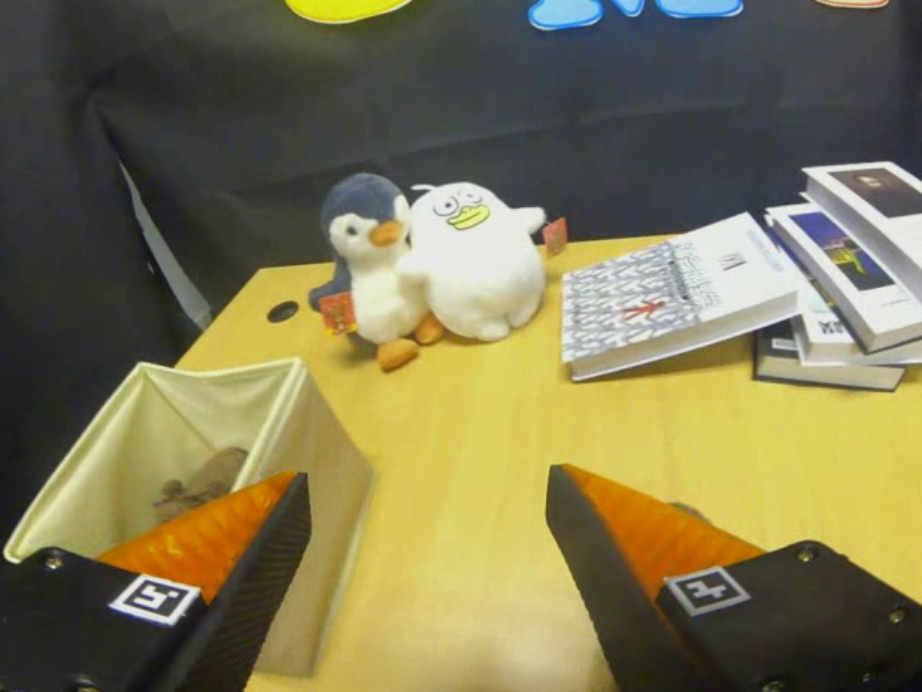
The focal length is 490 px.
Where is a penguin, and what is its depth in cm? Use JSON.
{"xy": [476, 263], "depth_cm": 52.7}
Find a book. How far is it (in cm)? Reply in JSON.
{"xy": [694, 288], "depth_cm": 44.1}
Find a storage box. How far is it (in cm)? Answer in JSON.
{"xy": [178, 415], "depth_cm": 42.2}
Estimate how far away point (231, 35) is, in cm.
72.8
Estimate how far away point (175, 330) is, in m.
1.057
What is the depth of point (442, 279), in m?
0.536
